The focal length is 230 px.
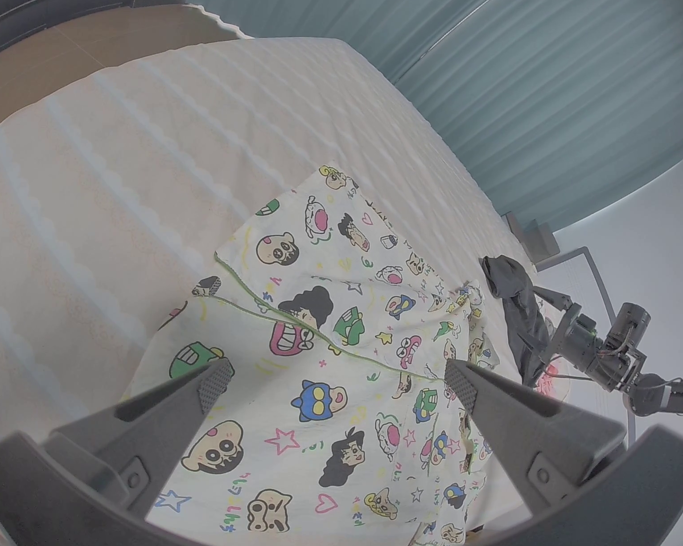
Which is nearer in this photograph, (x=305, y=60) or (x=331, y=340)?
(x=331, y=340)

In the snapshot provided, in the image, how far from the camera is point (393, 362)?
294 mm

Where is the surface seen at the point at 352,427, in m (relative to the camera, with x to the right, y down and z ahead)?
(0.012, 0.157, 0.213)

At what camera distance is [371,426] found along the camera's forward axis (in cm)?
22.6

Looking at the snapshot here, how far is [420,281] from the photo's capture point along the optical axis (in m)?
0.389

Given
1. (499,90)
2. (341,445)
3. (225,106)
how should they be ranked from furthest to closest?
(499,90)
(225,106)
(341,445)

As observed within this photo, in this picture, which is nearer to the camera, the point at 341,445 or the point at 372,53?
the point at 341,445

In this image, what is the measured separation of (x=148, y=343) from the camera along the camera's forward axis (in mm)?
139

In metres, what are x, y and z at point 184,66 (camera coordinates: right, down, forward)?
(-0.249, -0.319, 0.231)

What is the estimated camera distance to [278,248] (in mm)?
242

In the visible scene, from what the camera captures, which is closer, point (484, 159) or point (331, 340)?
point (331, 340)

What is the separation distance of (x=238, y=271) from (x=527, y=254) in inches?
76.59

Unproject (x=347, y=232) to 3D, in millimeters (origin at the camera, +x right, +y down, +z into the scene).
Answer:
(9, -55, 316)

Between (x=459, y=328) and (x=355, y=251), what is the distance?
0.272 meters

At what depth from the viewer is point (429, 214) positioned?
1.722ft

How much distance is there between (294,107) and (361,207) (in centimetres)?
22.9

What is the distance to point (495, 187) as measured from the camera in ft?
4.649

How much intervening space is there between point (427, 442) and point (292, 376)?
227 mm

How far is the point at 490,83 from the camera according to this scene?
908mm

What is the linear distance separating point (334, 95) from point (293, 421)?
0.622 m

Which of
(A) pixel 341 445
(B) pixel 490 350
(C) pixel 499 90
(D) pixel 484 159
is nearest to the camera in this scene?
(A) pixel 341 445

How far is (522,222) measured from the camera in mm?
1638

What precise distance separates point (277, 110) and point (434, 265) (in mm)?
415
